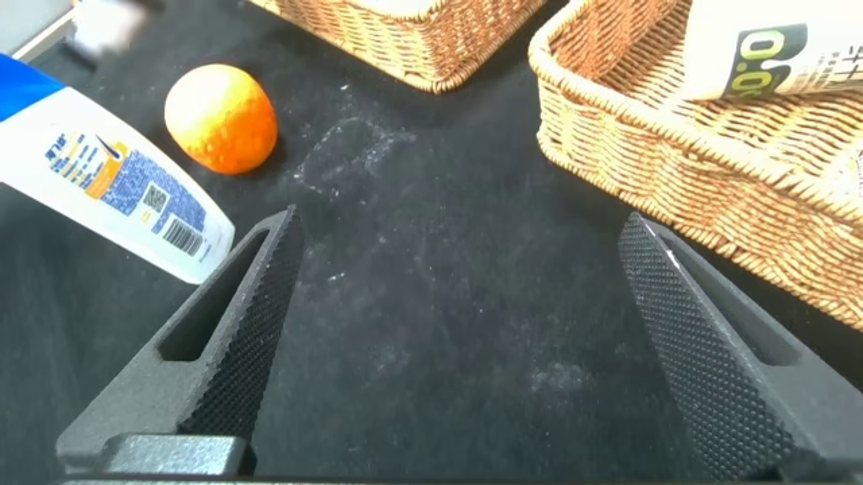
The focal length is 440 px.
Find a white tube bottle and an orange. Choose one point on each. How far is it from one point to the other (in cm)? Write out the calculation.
White tube bottle: pixel (115, 182), depth ≈ 23.4 cm
Orange: pixel (223, 119), depth ≈ 30.0 cm
Difference across the image ≈ 6.0 cm
Depth difference = 30.0 − 23.4 = 6.6 cm
Total distance = √(difference across the image² + depth difference²) = √(6.0² + 6.6²) = 8.9 cm
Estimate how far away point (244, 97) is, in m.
0.31
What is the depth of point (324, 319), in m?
0.26
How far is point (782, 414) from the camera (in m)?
0.07
